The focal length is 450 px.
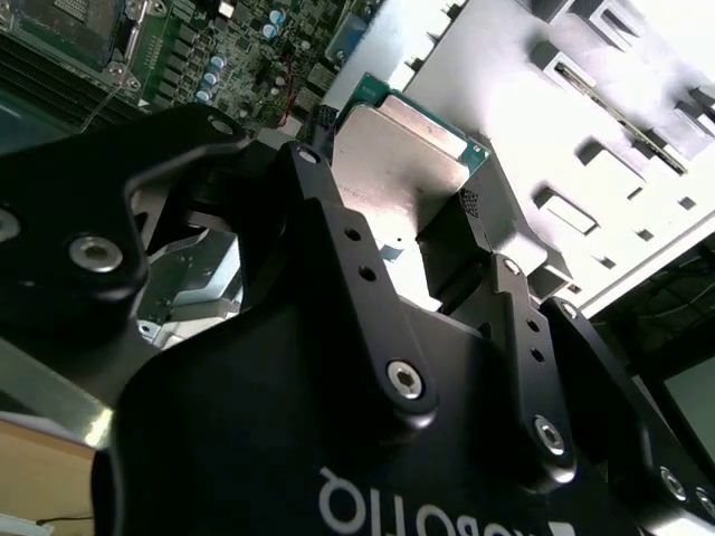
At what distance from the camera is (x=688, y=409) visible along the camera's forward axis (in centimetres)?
126.5

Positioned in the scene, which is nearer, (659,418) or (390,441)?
(390,441)

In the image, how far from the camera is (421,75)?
1.015ft

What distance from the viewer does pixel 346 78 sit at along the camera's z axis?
0.16 m

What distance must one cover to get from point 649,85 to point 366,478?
1.172 ft

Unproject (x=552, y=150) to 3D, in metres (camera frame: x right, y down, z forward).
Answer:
(0.153, -0.090, 0.341)

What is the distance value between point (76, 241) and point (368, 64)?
119 millimetres

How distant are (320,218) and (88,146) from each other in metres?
0.04

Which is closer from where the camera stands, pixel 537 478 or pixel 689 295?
pixel 537 478

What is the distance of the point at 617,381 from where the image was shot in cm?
10.6

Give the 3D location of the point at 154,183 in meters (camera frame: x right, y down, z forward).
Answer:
(-0.039, -0.016, 0.086)

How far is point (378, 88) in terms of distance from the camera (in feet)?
0.46

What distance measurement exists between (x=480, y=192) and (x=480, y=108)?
0.260 feet

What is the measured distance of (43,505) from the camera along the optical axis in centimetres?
108.4

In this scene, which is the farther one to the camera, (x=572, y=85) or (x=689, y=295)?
(x=689, y=295)

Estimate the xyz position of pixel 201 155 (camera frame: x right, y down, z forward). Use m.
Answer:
(-0.034, -0.024, 0.097)

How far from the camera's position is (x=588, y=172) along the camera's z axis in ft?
1.16

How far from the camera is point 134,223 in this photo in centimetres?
7.2

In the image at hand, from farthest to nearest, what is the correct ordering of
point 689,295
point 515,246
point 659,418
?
point 689,295 → point 515,246 → point 659,418

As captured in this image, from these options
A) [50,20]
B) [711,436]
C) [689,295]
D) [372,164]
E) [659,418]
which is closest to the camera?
[659,418]

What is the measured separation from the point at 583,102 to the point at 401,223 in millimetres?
242

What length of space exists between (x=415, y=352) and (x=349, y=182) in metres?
0.09

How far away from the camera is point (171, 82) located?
11.97 inches
